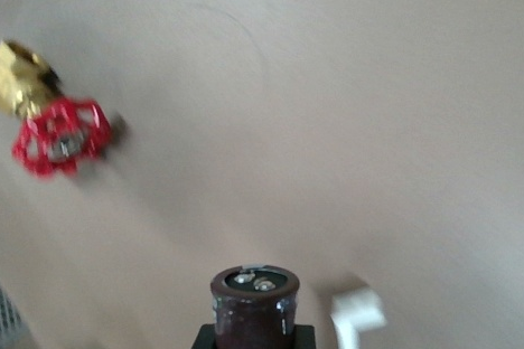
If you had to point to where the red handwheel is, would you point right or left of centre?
Left.
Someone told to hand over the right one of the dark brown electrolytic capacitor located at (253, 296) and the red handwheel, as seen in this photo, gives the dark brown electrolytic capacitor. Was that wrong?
No.
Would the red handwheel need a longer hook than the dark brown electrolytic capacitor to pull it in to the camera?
Yes.
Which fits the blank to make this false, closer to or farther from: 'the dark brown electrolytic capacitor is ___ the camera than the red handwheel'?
Farther from.
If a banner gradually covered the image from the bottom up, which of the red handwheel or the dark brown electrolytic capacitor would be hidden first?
The dark brown electrolytic capacitor.
